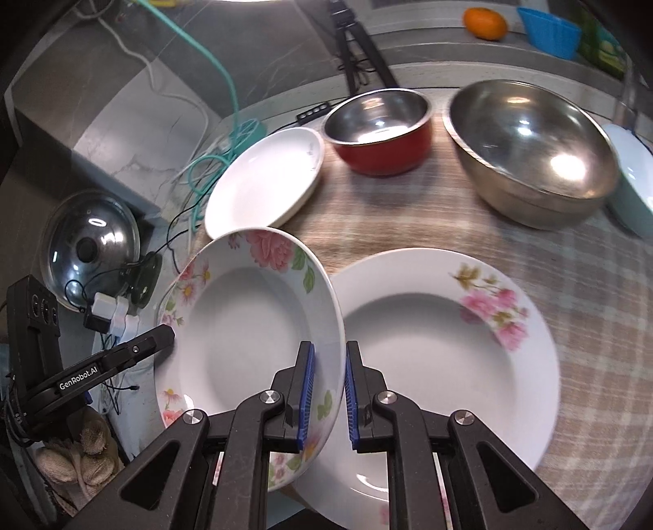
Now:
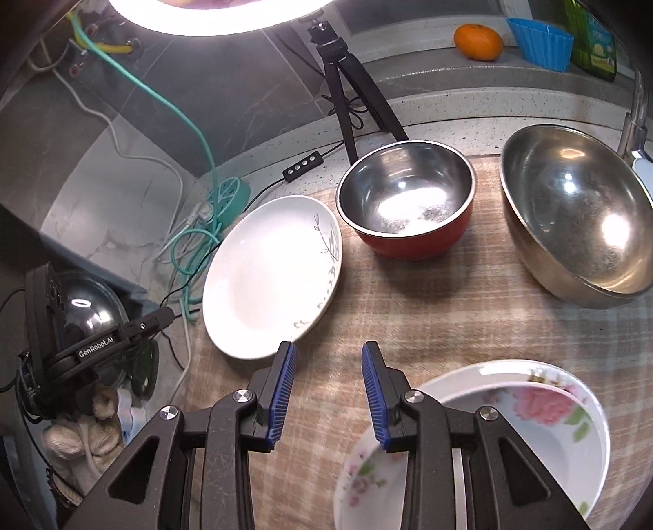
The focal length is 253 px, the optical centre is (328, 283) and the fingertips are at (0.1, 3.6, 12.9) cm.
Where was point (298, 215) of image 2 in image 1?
[297, 144]
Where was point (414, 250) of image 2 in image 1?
[372, 161]
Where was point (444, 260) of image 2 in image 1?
[405, 180]
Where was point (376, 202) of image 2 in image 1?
[356, 134]
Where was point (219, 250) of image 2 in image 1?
[228, 168]
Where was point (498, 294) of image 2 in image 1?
[447, 209]
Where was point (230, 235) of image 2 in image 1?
[240, 157]
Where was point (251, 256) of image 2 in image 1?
[254, 173]
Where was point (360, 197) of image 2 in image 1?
[344, 128]
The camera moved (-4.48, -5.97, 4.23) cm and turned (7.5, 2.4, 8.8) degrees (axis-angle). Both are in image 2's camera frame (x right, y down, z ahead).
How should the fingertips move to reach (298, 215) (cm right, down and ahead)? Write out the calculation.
Same point in image 1: (297, 144)
Lens distortion: too large to triangulate
Depth ≈ 27.1 cm
Right of the camera ≈ -3.3 cm
Down from the camera ≈ -7.5 cm
From the fingertips = (right, down, depth) − fingertips = (-3.3, -7.5, 27.1) − (0.1, 3.6, 12.9) = (-3.4, -11.1, 14.2) cm
If I closed now, would that point be between the fingertips? no
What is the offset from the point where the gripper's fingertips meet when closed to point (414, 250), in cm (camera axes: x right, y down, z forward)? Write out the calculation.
Same point in image 1: (372, 161)
Lens distortion: small
Without the rotation = (372, 161) rotated by (-7.5, -2.4, -8.8) degrees = (344, 196)
Disparity in x = 344 − 414 = -70 px
Pixels from centre = 344 − 328 = 16 px
Depth = (focal length × move right − pixels from centre × move ahead) / disparity = (253 × (-4.48) − 16 × 4.23) / (-70) = (-1133.44 − 67.68) / (-70) = -1201.12 / (-70) = 17.2 cm
Right of the camera ≈ 6.2 cm
Down from the camera ≈ -2.3 cm
From the fingertips = (right, down, depth) − fingertips = (6.2, -2.3, 17.2) − (0.1, 3.6, 12.9) = (6.1, -5.9, 4.3) cm
If I closed now, would that point be between the fingertips? no
